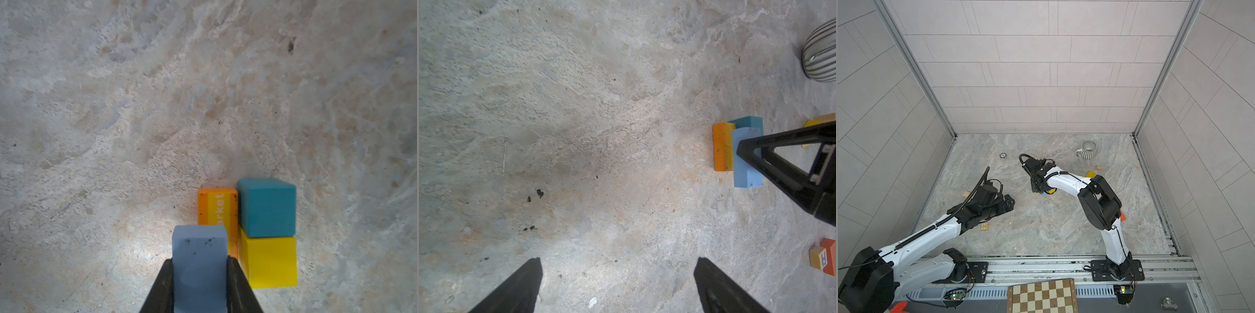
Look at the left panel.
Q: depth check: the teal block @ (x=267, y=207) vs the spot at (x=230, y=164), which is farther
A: Of the teal block @ (x=267, y=207) and the spot at (x=230, y=164), the one with the larger depth is the spot at (x=230, y=164).
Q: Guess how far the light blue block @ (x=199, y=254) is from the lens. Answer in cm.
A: Along the camera's viewing axis, the light blue block @ (x=199, y=254) is 8.6 cm out.
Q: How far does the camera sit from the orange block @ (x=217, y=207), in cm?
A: The orange block @ (x=217, y=207) lies at roughly 12.1 cm from the camera.
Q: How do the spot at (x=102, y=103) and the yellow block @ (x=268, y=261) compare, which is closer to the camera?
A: Between the spot at (x=102, y=103) and the yellow block @ (x=268, y=261), the one closer to the camera is the yellow block @ (x=268, y=261).
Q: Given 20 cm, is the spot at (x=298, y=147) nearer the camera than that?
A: yes
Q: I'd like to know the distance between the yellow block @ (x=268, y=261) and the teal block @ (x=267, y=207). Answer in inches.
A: From the yellow block @ (x=268, y=261) to the teal block @ (x=267, y=207) it is 1.3 in.
